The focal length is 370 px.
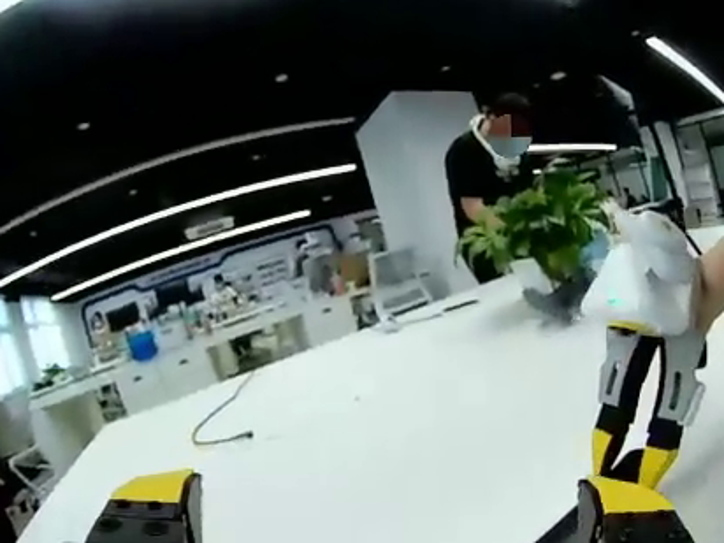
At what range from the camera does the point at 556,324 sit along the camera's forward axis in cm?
65.9

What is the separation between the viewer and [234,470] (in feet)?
1.52

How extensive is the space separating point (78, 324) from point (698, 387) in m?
6.22

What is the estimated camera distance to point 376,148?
3.91 metres

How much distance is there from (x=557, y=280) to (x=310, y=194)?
5.13 metres

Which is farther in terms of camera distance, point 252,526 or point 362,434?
point 362,434

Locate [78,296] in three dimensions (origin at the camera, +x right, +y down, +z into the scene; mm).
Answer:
(-4409, 273, 4517)

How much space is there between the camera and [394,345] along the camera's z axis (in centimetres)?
91.8

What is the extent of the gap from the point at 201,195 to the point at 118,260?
1.80 meters

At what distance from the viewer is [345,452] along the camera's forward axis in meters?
0.44

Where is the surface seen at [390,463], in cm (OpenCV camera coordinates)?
(3.0, 21.7, 38.4)

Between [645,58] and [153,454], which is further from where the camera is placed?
[645,58]

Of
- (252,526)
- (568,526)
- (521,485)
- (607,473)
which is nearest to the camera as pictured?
(568,526)

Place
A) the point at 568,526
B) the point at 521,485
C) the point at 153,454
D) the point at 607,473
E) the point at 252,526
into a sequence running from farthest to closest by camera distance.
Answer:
the point at 153,454
the point at 252,526
the point at 521,485
the point at 607,473
the point at 568,526

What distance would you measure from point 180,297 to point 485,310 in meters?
5.07

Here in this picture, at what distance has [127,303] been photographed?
15.550ft

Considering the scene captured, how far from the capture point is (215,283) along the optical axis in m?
5.27

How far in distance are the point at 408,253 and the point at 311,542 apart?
2.85 meters

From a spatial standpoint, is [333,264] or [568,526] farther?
[333,264]

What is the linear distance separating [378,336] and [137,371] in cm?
209.6

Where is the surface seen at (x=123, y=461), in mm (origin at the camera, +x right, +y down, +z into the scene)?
(-505, 374, 580)

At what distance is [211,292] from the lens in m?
5.24

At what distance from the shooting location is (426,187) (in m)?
3.31
